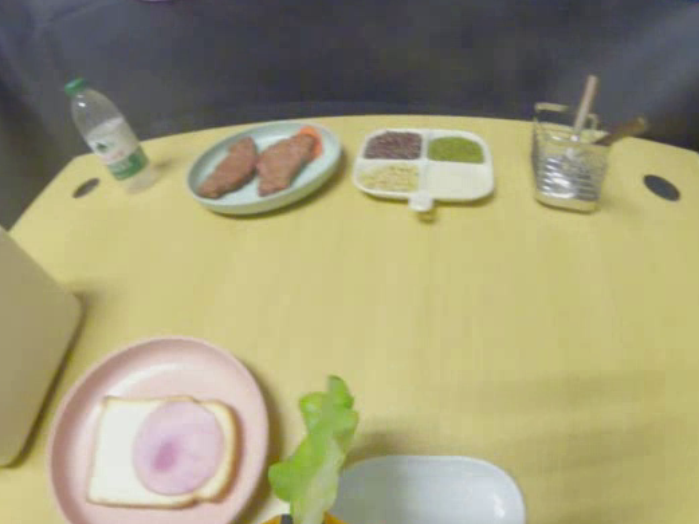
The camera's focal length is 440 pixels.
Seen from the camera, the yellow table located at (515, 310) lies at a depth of 368 millimeters.
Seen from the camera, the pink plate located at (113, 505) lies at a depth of 251 millimeters.
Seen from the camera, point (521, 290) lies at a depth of 383 millimeters.
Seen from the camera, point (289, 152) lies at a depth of 573 millimeters.
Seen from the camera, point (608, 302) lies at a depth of 364 millimeters.
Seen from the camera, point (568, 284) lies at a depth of 383 millimeters.
